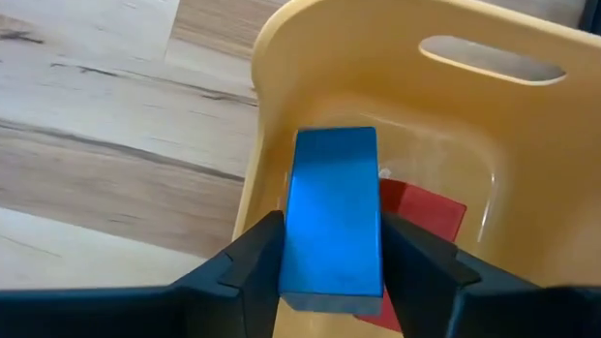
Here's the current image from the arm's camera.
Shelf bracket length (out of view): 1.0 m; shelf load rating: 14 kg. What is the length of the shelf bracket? 1.0 m
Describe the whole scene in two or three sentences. A black gripper holds a blue rectangular block or box over an open yellow-orange bin. A red object lies inside the bin, partly hidden behind the blue one. The bin rests on a surface with a pale and brown wood-plank pattern.
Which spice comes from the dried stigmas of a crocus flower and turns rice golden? Saffron
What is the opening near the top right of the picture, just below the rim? A handle slot
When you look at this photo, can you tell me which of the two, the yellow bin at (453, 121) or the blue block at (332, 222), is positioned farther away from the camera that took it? yellow bin
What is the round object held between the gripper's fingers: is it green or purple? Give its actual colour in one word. Blue
